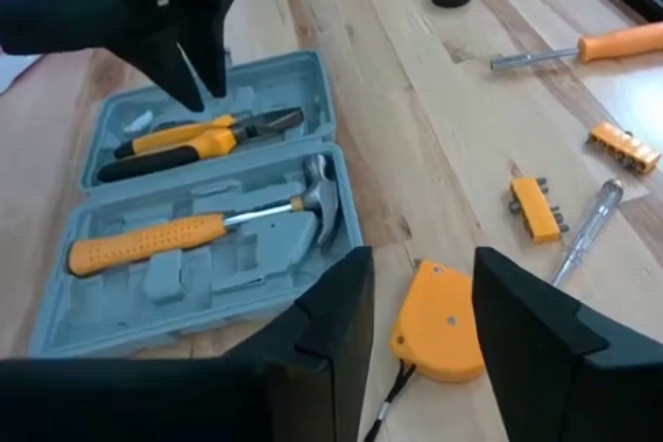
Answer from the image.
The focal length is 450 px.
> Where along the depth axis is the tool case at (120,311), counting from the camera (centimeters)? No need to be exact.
28
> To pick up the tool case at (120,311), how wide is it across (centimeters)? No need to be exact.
20
